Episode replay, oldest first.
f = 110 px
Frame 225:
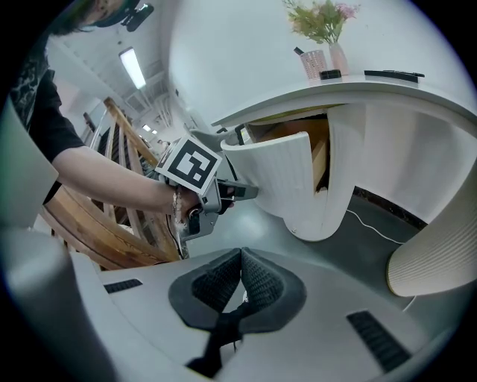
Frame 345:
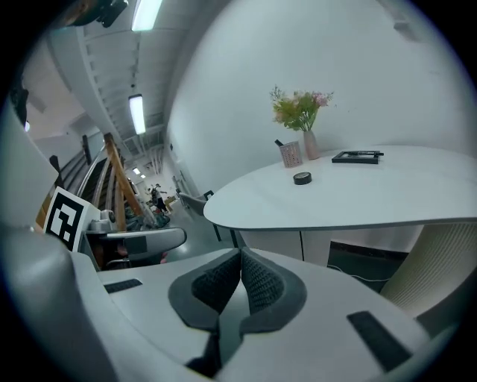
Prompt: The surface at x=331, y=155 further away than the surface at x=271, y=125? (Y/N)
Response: N.

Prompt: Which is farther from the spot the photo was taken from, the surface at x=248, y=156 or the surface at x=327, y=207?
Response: The surface at x=248, y=156.

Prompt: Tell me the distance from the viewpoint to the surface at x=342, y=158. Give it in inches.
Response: 11.9 inches.

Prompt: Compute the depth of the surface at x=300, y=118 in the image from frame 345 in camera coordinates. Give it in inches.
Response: 16.3 inches.

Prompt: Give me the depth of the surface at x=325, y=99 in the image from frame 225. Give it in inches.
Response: 3.7 inches.

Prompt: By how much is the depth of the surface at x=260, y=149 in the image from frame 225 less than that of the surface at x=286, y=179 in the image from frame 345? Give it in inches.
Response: 8.1 inches.

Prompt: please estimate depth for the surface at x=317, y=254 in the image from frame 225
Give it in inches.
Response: 21.0 inches.

